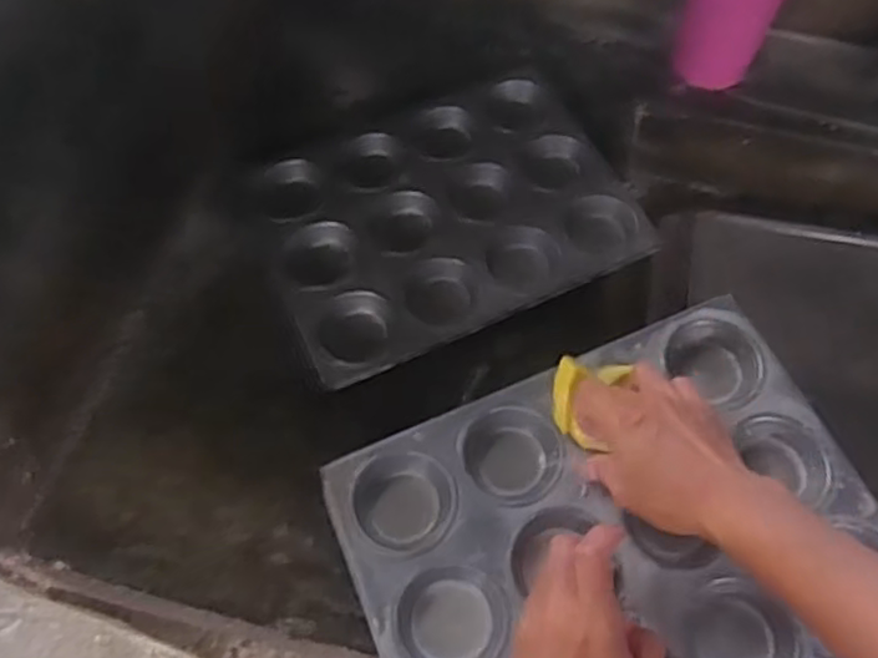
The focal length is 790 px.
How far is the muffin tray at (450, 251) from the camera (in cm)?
71.8
